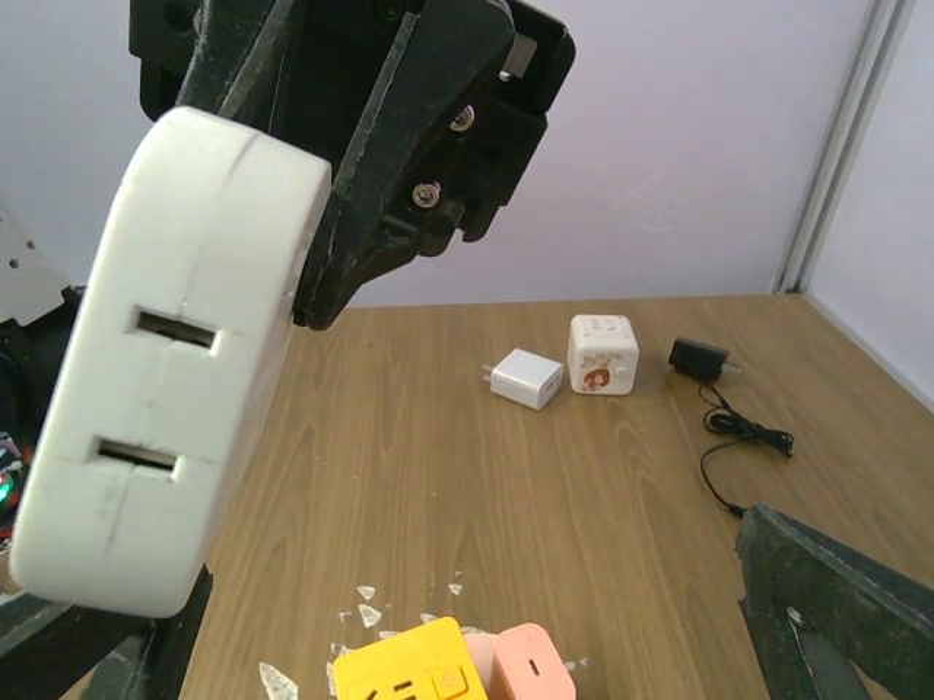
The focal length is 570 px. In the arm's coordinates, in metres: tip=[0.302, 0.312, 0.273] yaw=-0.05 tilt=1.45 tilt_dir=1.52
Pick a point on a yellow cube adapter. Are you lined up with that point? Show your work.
Yellow cube adapter: pixel (419, 664)
Going straight down, the gripper lands: below the picture
Error right in the picture ~ -0.020 m
Error up in the picture ~ 0.072 m
Picture right, in the arm's axes = (cos(yaw), sin(yaw)) = (cos(-0.05), sin(-0.05)) = (0.999, -0.050)
Picture up, in the arm's axes = (-sin(yaw), cos(yaw)) = (0.050, 0.999)
Move = error right * picture right + error up * picture up = -0.020 * (0.999, -0.050) + 0.072 * (0.050, 0.999) = (-0.016, 0.073) m
Target = tip + move = (0.302, 0.312) + (-0.016, 0.073) = (0.286, 0.385) m
Distance to move = sqrt((-0.016)**2 + 0.073**2) = 0.075 m
Lined up (within 0.02 m)? 0.075 >= 0.02, so no
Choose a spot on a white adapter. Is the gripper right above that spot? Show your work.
White adapter: pixel (527, 378)
Going straight down, the gripper lands: below the picture
Error right in the picture ~ 0.056 m
Error up in the picture ~ 0.361 m
Picture right, in the arm's axes = (cos(yaw), sin(yaw)) = (cos(-0.05), sin(-0.05)) = (0.999, -0.050)
Picture up, in the arm's axes = (-sin(yaw), cos(yaw)) = (0.050, 0.999)
Move = error right * picture right + error up * picture up = 0.056 * (0.999, -0.050) + 0.361 * (0.050, 0.999) = (0.074, 0.358) m
Target = tip + move = (0.302, 0.312) + (0.074, 0.358) = (0.376, 0.670) m
Distance to move = sqrt(0.074**2 + 0.358**2) = 0.366 m
Lined up (within 0.02 m)? 0.366 >= 0.02, so no
